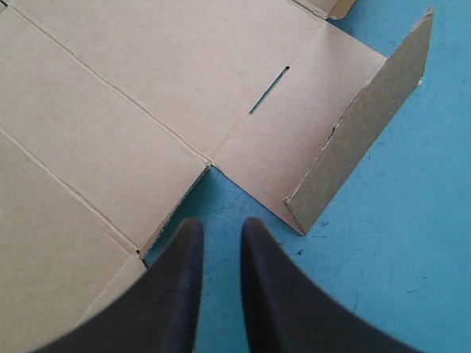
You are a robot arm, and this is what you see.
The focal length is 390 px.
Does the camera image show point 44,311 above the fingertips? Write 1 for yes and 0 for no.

0

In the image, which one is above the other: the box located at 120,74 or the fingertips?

the box located at 120,74

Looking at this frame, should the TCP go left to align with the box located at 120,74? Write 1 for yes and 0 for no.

1

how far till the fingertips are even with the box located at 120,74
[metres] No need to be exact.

about 0.29 m

